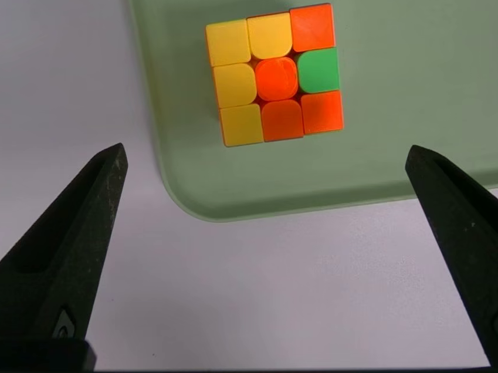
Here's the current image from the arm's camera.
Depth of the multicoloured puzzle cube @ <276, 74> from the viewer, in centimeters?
16.8 centimeters.
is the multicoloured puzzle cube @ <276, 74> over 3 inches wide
No.
